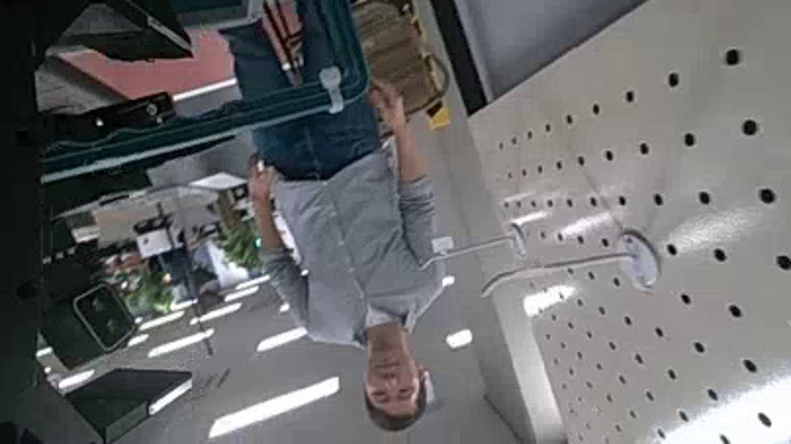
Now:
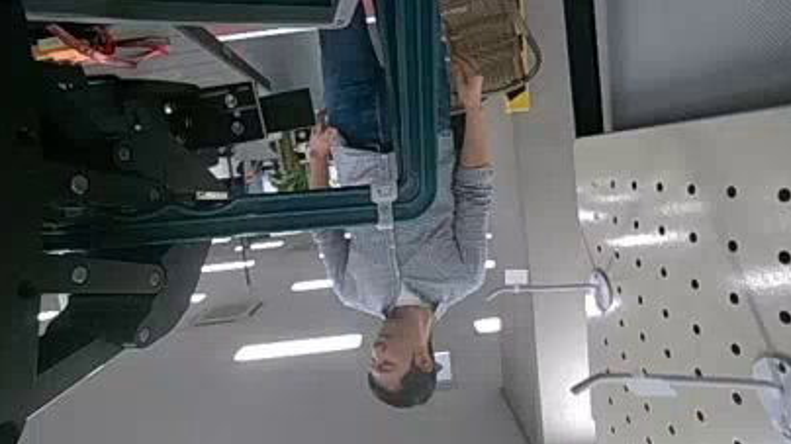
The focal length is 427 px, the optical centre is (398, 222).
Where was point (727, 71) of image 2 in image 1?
[552, 35]
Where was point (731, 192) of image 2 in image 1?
[569, 120]
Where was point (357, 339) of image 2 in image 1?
[334, 382]
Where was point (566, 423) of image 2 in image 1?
[547, 411]
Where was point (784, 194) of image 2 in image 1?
[595, 108]
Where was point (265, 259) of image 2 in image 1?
[224, 323]
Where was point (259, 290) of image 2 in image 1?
[223, 358]
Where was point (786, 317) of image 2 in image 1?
[622, 200]
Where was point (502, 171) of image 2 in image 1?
[438, 180]
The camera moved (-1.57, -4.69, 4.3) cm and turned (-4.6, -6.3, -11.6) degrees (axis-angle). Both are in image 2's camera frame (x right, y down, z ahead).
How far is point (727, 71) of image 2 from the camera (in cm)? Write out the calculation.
Match in image 1: (552, 35)
Lens distortion: small
Without the rotation = (552, 35) rotated by (4.6, 6.3, 11.6) degrees = (657, 25)
Shift in x = 657 - 727 = -70 px
Pixels from centre = 657 - 398 = 259 px
Depth = (focal length × move right - pixels from centre × move ahead) / shift = (427 × (-1.57) - 259 × 4.3) / (-70) = (-670.39 - 1113.7) / (-70) = -1784.09 / (-70) = 25.5 cm
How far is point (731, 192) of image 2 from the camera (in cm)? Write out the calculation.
Match in image 1: (569, 120)
Lens distortion: small
Without the rotation = (569, 120) rotated by (4.6, 6.3, 11.6) degrees = (653, 121)
Shift in x = 653 - 731 = -78 px
Pixels from centre = 653 - 398 = 255 px
Depth = (focal length × move right - pixels from centre × move ahead) / shift = (427 × (-1.57) - 255 × 4.3) / (-78) = (-670.39 - 1096.5) / (-78) = -1766.89 / (-78) = 22.7 cm
